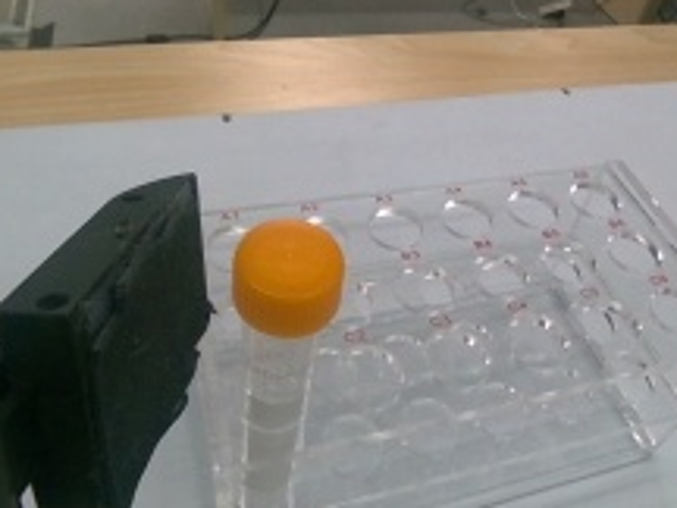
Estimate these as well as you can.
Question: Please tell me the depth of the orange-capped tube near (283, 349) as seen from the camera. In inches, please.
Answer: roughly 5.3 in

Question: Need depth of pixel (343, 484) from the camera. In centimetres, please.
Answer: roughly 22.2 cm

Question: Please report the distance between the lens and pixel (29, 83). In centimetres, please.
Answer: roughly 38.0 cm

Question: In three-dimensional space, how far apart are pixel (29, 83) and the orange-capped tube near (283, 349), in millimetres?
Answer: roughly 315 mm

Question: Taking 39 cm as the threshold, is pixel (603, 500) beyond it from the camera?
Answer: no

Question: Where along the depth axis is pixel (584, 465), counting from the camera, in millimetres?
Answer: roughly 236 mm

